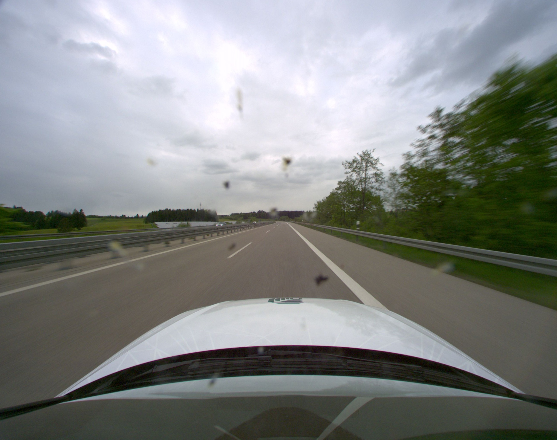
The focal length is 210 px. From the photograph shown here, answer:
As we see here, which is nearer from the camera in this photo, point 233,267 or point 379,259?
point 233,267

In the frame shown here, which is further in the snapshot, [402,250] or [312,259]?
[402,250]

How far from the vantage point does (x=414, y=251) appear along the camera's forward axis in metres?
9.73

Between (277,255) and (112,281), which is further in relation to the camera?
(277,255)

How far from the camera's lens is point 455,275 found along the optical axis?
5.73m

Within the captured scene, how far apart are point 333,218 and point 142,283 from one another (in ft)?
151

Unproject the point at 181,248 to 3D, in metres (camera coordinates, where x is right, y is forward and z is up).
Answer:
(-5.85, 12.11, -1.67)

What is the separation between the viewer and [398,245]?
10442 millimetres

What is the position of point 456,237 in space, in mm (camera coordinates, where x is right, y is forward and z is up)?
(11309, 13548, -1197)

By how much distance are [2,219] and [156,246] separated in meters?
23.7

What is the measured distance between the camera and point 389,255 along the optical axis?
8762 millimetres

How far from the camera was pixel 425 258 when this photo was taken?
7.96m

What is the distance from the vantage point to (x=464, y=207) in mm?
14699

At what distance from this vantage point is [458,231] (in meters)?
13.5

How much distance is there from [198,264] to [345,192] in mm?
34744

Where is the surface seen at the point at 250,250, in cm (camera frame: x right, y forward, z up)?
(-164, 1083, -162)

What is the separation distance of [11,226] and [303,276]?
35.9 meters

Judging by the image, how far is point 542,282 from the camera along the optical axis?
475 centimetres

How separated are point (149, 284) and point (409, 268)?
23.7 ft

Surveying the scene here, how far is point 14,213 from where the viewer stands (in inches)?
937

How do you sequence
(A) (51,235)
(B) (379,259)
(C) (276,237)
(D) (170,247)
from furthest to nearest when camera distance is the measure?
(A) (51,235)
(C) (276,237)
(D) (170,247)
(B) (379,259)

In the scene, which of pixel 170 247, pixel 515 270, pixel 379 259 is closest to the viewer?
pixel 515 270

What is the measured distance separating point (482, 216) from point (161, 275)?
14.0 metres
